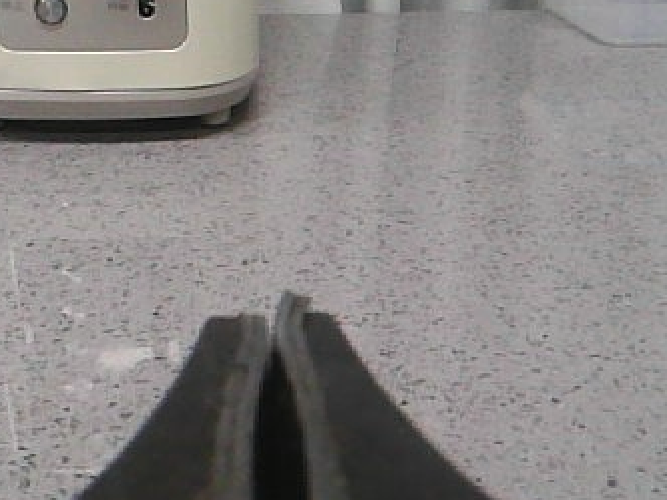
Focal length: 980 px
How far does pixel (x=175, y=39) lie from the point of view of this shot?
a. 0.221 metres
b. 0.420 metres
b.

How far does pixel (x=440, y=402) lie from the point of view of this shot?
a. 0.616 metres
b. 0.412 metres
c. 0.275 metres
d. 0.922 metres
c.

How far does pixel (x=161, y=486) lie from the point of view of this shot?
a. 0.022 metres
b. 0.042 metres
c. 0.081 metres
c.

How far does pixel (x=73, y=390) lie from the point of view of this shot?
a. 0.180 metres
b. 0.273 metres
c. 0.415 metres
b.

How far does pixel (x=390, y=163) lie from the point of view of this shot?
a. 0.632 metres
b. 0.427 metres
b.

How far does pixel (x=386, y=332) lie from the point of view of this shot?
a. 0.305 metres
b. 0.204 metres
a.

